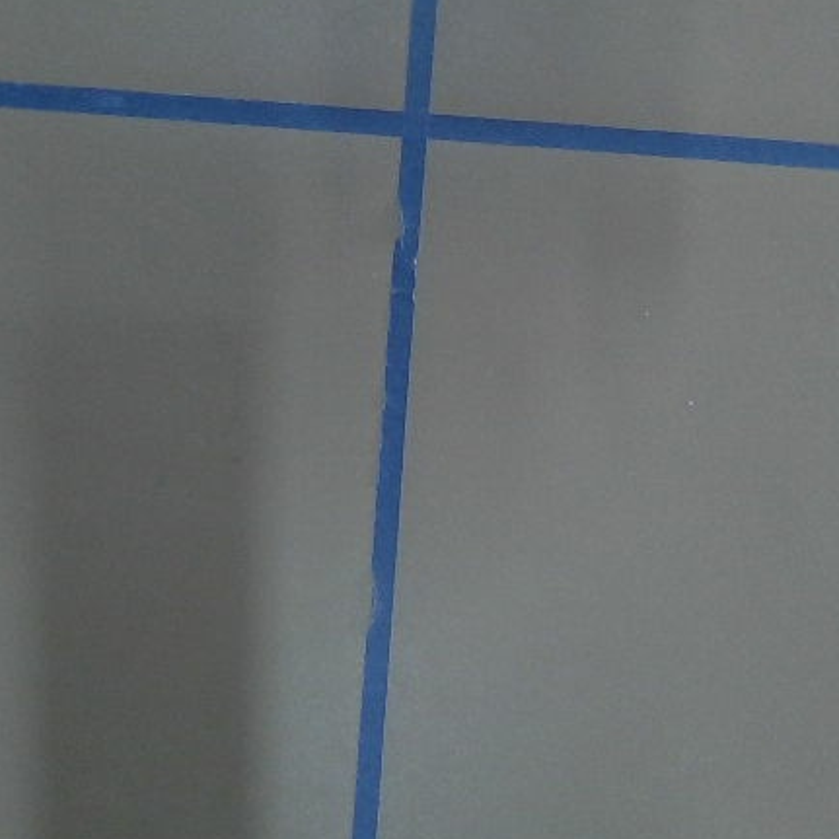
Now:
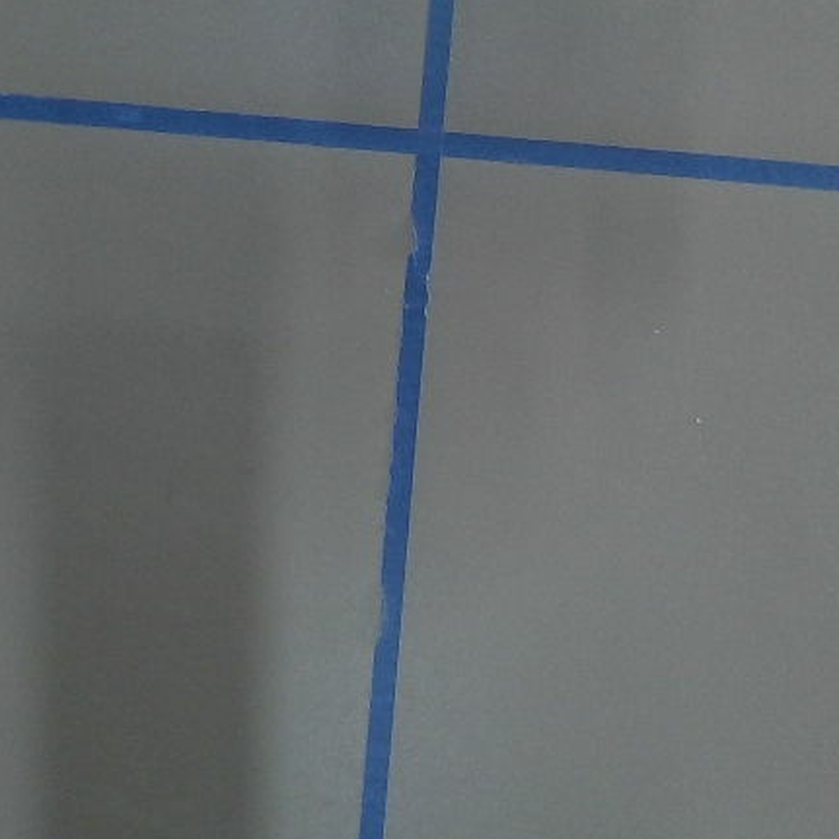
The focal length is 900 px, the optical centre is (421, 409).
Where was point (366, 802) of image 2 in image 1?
[360, 791]
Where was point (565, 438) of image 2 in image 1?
[556, 423]
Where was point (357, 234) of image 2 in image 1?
[343, 219]
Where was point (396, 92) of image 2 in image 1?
[381, 74]
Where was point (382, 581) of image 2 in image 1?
[373, 568]
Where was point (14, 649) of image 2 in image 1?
[4, 641]
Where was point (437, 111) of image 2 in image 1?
[422, 93]
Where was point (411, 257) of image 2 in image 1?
[398, 242]
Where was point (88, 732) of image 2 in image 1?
[79, 724]
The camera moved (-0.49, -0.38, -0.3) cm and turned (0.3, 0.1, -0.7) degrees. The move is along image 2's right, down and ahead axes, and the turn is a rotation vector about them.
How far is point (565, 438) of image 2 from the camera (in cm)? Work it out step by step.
Same point in image 1: (556, 423)
Lens distortion: small
Without the rotation = (556, 423) rotated by (-0.3, -0.1, 0.7) degrees = (554, 429)
Shift in x = 554 - 565 = -11 px
Pixels from centre = 554 - 421 = 133 px
Depth = (focal length · move right - pixels from centre · move ahead) / shift = (900 · (-0.49) - 133 · (-0.3)) / (-11) = (-441 - (-39.9)) / (-11) = -401.1 / (-11) = 36.5 cm
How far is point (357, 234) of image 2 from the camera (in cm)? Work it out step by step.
Same point in image 1: (343, 219)
Lens distortion: small
Without the rotation = (343, 219) rotated by (-0.3, -0.1, 0.7) degrees = (344, 223)
Shift in x = 344 - 357 = -13 px
Pixels from centre = 344 - 421 = -77 px
Depth = (focal length · move right - pixels from centre · move ahead) / shift = (900 · (-0.49) - (-77) · (-0.3)) / (-13) = (-441 - 23.1) / (-13) = -464.1 / (-13) = 35.7 cm
